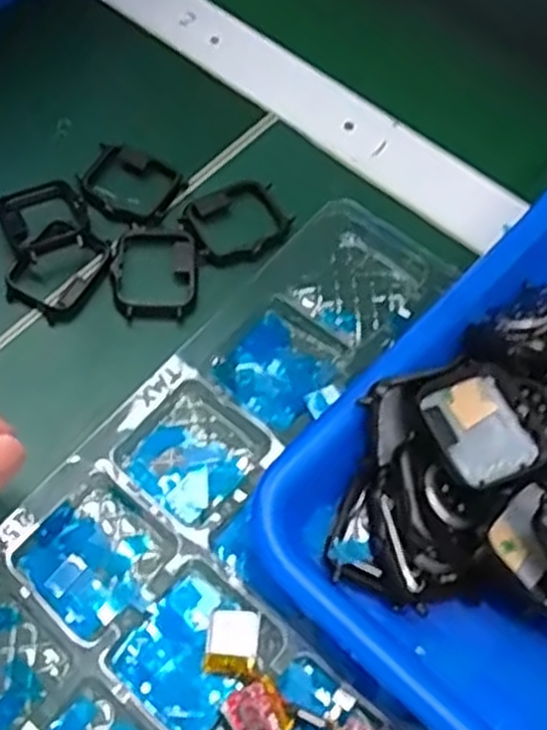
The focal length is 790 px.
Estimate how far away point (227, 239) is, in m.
0.35
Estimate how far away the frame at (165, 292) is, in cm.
34.7
